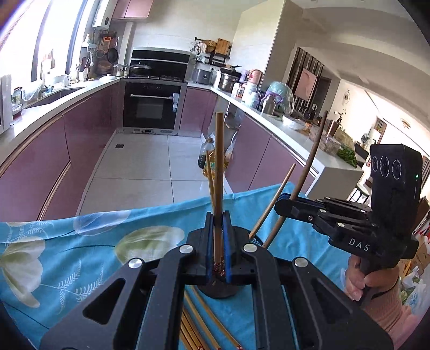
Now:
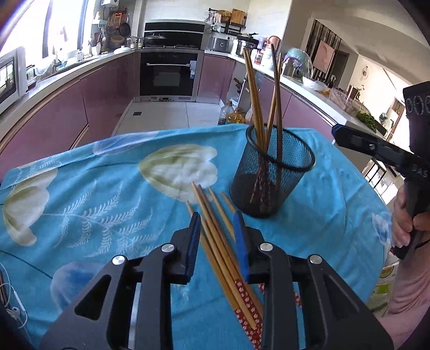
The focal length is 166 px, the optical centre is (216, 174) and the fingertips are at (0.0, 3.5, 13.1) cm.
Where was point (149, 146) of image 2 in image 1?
[123, 228]
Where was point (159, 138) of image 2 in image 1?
[132, 220]
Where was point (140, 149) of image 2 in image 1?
[116, 231]
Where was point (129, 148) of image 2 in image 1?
[105, 230]
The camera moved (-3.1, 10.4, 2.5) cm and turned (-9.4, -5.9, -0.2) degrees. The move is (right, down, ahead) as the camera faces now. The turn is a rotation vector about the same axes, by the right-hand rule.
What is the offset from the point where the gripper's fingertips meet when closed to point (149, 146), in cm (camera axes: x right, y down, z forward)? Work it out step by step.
Same point in image 1: (123, 228)
Lens distortion: too large to triangulate
Estimated depth: about 26.7 cm
Right of the camera: about -11.6 cm
Down from the camera: about -4.7 cm
From the fingertips = (right, down, depth) - fingertips = (-11.6, -4.7, 26.7) - (0.0, 3.5, 13.1) = (-11.6, -8.2, 13.6) cm
Is that point where the fingertips would close? no
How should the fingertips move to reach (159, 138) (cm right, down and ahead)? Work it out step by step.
Same point in image 1: (132, 220)
Lens distortion: too large to triangulate
Estimated depth: about 27.8 cm
Right of the camera: about -10.2 cm
Down from the camera: about -6.3 cm
From the fingertips = (right, down, depth) - fingertips = (-10.2, -6.3, 27.8) - (0.0, 3.5, 13.1) = (-10.2, -9.8, 14.7) cm
Is that point where the fingertips would close? no
